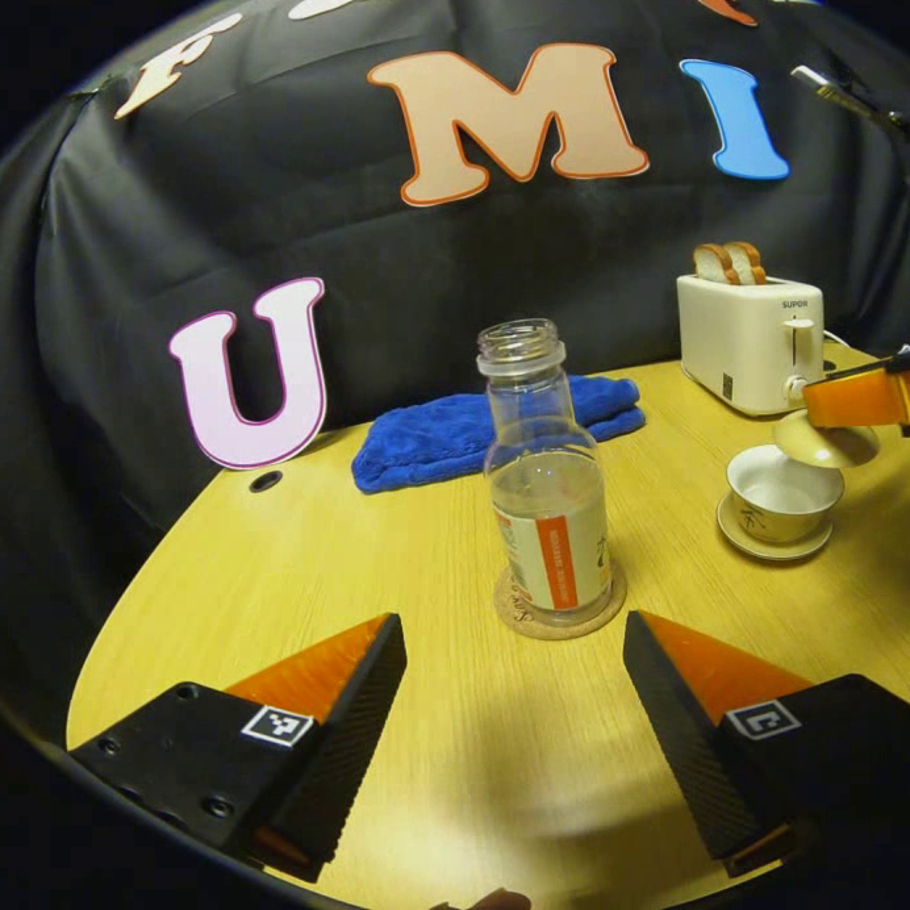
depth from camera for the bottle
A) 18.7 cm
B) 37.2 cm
A
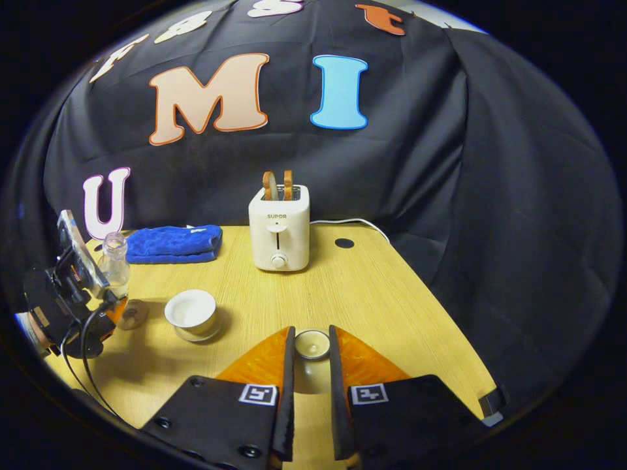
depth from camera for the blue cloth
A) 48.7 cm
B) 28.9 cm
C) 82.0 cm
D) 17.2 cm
A
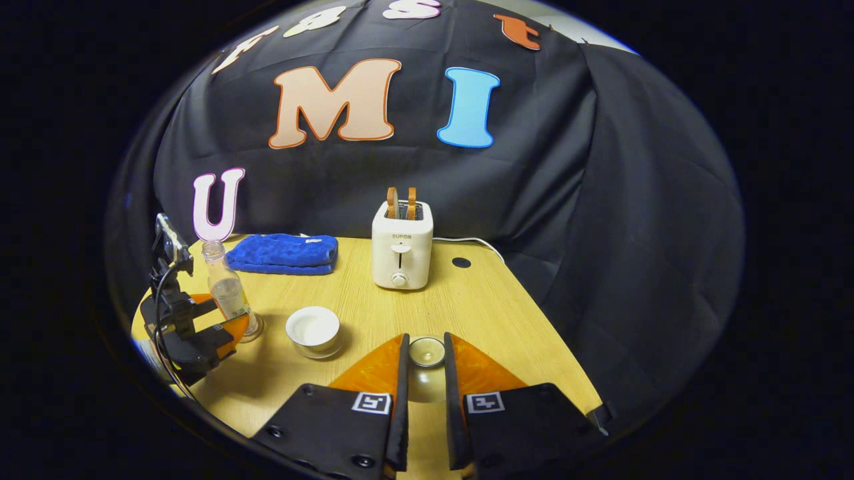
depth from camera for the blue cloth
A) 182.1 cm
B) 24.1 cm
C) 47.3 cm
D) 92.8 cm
C
